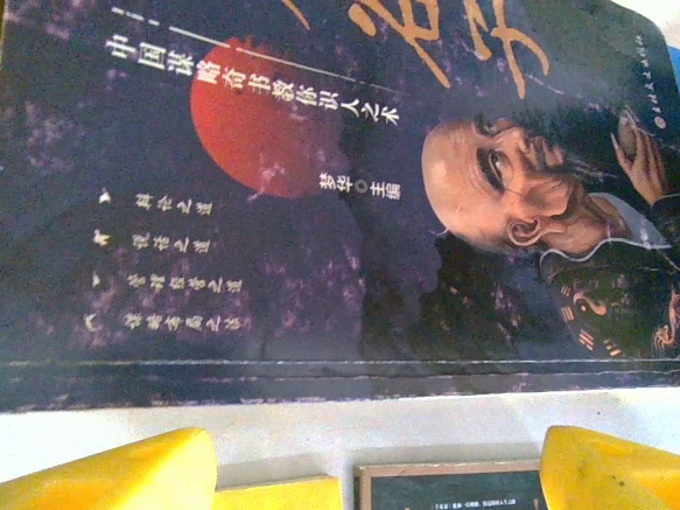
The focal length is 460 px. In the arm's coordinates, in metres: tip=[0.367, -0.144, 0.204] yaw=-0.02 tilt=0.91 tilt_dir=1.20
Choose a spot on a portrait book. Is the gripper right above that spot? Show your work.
Portrait book: pixel (348, 198)
Where the gripper would land: (246, 460)
Gap right in the picture ≈ -0.008 m (measured parallel to the ground, though from here the point appears right of the landing spot)
Gap up in the picture ≈ 0.057 m
Picture right, in the arm's axes = (cos(yaw), sin(yaw)) = (cos(-0.02), sin(-0.02)) = (1.000, -0.020)
Picture up, in the arm's axes = (-sin(yaw), cos(yaw)) = (0.020, 1.000)
Move = gap right * picture right + gap up * picture up = -0.008 * (1.000, -0.020) + 0.057 * (0.020, 1.000) = (-0.007, 0.057) m
Target = tip + move = (0.367, -0.144) + (-0.007, 0.057) = (0.360, -0.087) m
Distance to move = sqrt((-0.007)^2 + 0.057^2) = 0.057 m
Lined up (within 0.02 m)? 0.057 >= 0.02, so no
